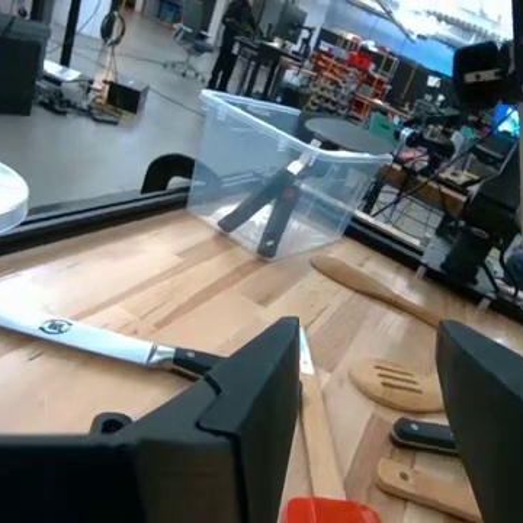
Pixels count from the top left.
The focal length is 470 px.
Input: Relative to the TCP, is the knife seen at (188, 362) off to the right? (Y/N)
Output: N
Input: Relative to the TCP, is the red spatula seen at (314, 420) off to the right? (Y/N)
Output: N
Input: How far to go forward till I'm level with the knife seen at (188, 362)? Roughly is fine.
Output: roughly 19 centimetres
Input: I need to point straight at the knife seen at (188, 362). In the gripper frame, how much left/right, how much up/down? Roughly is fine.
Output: left by 11 centimetres and down by 12 centimetres
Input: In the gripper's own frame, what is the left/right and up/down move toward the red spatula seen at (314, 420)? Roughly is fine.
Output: left by 2 centimetres and down by 16 centimetres
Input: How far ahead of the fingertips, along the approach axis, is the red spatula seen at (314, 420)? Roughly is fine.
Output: roughly 18 centimetres
